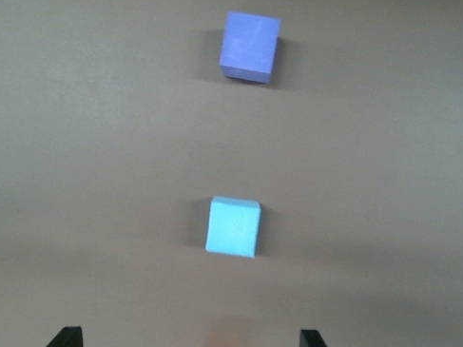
**Question:** Tell me if the purple block would slide into a 10 cm opening without touching the sides.
**Answer:** Yep.

**Question:** What depth does the camera see the purple block at?
**Answer:** About 41.6 cm.

